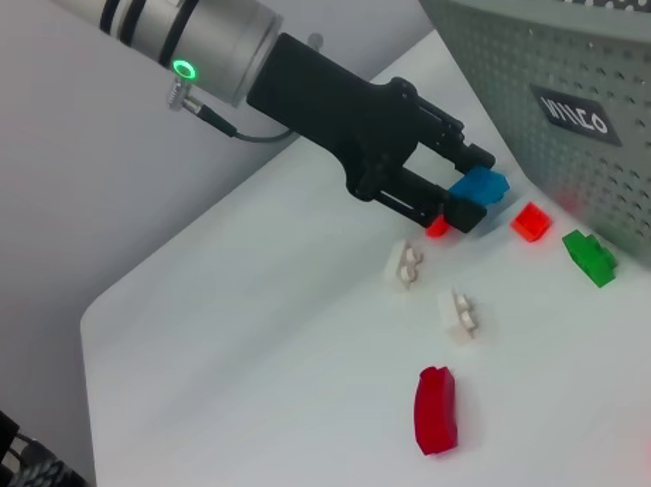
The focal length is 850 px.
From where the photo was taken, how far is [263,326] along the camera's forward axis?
581 millimetres

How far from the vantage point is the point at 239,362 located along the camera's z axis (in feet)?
1.862

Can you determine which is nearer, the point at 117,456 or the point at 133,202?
the point at 117,456

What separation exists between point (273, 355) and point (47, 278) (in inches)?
13.98

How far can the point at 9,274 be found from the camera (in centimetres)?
80.7

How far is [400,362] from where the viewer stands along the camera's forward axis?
0.465 meters

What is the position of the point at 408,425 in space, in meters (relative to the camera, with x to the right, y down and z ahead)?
(0.042, 0.091, 0.424)

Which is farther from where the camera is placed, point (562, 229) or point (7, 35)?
point (7, 35)

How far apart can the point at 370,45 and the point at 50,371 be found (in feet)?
1.470

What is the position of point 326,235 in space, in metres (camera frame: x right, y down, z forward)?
(0.001, -0.006, 0.625)

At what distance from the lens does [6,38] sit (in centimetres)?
72.7

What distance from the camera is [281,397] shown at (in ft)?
1.668

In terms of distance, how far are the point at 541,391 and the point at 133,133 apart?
0.513 m

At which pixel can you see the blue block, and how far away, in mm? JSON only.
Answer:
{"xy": [480, 187], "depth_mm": 506}

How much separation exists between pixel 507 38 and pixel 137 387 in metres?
0.398

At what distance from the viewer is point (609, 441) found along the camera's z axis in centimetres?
34.6

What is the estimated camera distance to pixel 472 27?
14.54 inches

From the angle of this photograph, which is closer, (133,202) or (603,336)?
(603,336)
